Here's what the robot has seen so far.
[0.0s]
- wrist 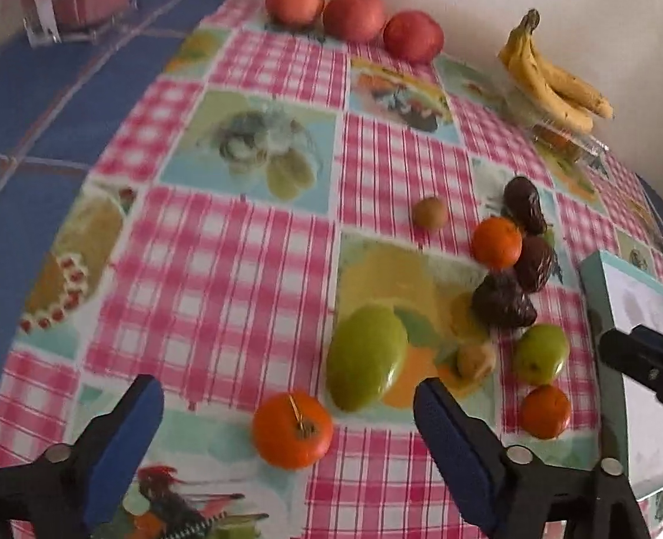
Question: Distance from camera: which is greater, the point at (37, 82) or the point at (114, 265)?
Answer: the point at (37, 82)

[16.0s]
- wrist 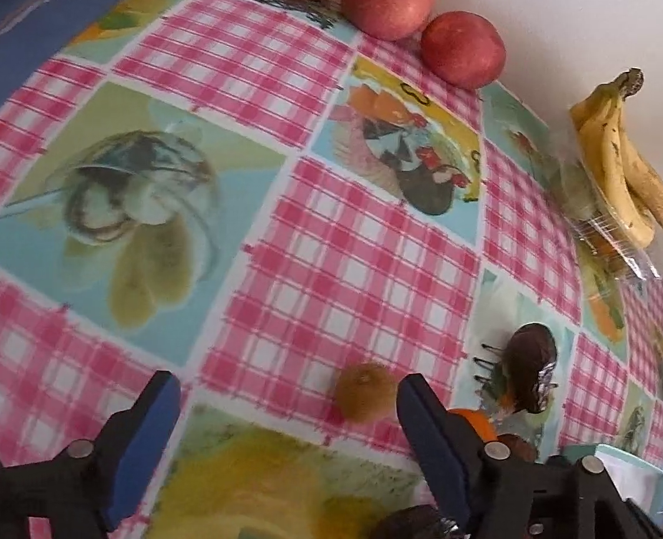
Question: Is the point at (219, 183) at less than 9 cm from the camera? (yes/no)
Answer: no

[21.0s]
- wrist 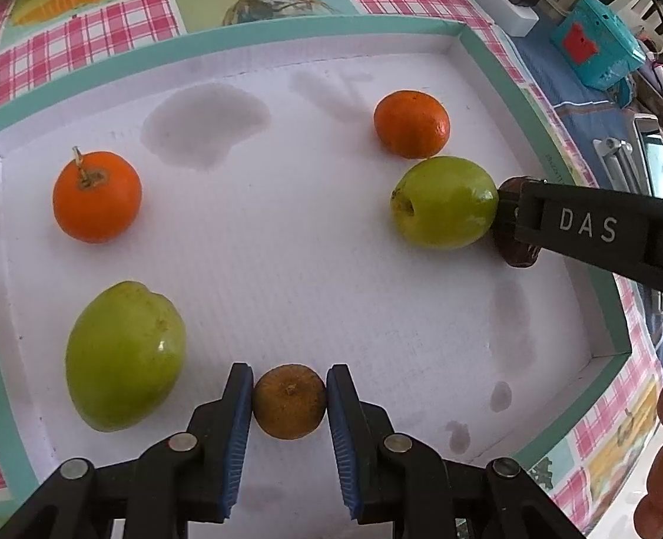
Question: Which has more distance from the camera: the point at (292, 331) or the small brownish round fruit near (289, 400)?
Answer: the point at (292, 331)

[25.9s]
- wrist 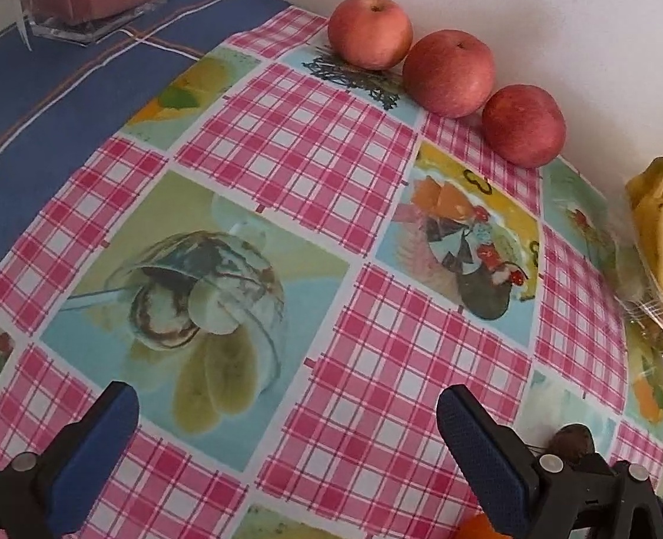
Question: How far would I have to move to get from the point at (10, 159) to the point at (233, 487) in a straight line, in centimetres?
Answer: approximately 23.5 cm

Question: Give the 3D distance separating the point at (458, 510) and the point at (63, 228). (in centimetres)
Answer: approximately 25.6 cm

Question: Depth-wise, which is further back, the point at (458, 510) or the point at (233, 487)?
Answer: the point at (458, 510)

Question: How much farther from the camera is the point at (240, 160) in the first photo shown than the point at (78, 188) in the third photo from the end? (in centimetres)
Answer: 10.7 cm

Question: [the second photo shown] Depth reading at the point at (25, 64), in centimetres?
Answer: approximately 13.3 cm

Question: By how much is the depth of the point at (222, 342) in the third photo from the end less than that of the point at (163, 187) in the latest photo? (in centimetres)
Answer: 3.8 cm

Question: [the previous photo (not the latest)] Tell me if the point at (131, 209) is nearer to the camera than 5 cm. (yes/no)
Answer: no

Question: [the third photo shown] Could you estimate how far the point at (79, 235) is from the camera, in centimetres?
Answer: approximately 10.7 cm

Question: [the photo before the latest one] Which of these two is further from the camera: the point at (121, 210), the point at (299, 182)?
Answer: the point at (299, 182)

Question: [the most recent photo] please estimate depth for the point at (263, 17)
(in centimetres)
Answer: approximately 28.3 cm

